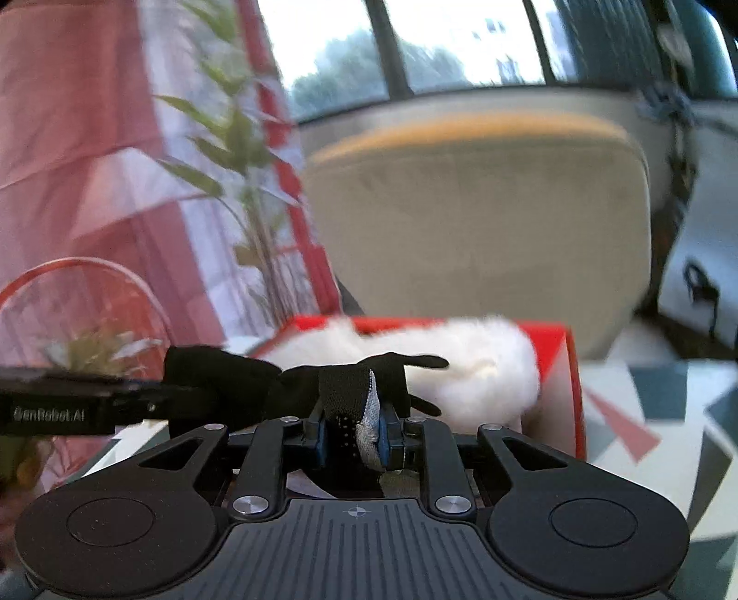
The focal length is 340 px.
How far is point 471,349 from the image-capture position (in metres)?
0.254

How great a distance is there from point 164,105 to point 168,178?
0.505 ft

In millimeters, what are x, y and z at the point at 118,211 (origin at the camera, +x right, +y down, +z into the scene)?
(-391, -187, 459)

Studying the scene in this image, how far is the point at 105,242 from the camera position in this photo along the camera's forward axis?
0.448 meters

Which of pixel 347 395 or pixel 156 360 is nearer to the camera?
pixel 347 395

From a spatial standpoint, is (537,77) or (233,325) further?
(537,77)

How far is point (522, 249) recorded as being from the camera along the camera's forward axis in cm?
32.1

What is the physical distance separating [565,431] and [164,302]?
0.625 metres

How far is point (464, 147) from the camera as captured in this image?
267mm

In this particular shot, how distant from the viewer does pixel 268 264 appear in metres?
0.776

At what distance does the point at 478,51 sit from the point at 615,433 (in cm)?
165.1

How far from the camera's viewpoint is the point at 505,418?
222mm

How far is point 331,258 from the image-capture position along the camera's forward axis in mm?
492

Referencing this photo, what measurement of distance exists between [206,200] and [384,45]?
4.457 feet

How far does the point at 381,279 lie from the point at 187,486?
404 mm

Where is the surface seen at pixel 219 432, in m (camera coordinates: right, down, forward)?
(-0.035, 0.029, 0.084)

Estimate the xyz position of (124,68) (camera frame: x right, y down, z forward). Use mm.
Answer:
(-412, -462, 388)

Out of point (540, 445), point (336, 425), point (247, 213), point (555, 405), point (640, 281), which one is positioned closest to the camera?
point (540, 445)

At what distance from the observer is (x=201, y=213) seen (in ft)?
1.996

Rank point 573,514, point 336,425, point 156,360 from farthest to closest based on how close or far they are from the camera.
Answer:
point 156,360, point 336,425, point 573,514

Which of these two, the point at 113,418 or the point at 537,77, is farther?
the point at 537,77

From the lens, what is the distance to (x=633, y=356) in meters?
0.974

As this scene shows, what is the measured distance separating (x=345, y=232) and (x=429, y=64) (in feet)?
4.748
